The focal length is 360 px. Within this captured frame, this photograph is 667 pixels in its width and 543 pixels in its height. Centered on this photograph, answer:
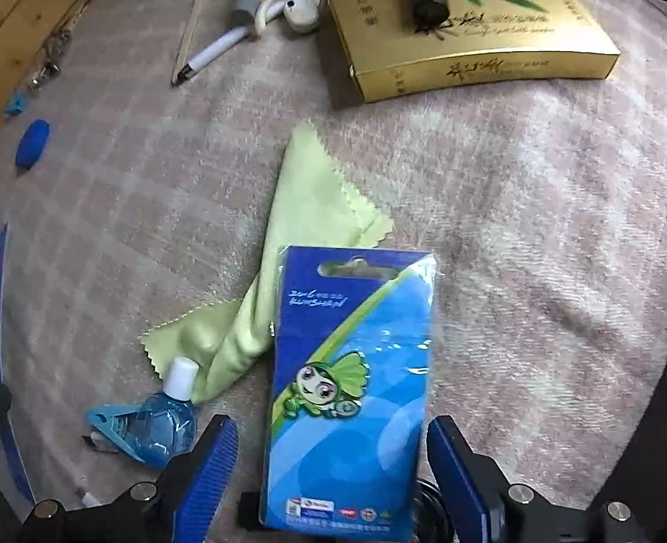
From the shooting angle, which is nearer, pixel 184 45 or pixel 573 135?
pixel 573 135

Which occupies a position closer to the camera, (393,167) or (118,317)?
(393,167)

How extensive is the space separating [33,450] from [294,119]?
12.34 inches

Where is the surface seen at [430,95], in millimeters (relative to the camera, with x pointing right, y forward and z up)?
(44, 147, 83)

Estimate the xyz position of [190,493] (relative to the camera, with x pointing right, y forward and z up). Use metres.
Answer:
(-0.033, 0.065, -0.049)

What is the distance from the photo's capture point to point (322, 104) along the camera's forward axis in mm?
159

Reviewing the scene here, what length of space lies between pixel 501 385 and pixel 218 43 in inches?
9.17

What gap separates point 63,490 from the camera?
0.174 meters

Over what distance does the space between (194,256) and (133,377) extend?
0.246ft

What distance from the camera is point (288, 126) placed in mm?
161

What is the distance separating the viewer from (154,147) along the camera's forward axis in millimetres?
185

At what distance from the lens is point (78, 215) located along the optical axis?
198mm

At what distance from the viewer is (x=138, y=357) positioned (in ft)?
0.544

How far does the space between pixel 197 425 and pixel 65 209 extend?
18.7 centimetres

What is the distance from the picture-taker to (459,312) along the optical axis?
128 millimetres

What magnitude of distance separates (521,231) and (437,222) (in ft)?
0.112

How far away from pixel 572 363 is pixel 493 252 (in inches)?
2.14

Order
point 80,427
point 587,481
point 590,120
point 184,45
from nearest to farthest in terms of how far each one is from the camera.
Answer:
point 587,481 → point 590,120 → point 80,427 → point 184,45

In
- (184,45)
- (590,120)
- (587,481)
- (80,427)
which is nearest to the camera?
(587,481)

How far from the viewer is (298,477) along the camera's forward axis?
10.7cm

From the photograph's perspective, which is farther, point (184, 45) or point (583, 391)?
point (184, 45)

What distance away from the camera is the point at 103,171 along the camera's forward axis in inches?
7.76

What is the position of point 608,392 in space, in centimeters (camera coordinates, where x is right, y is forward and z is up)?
(11.1, 10.6, -4.3)
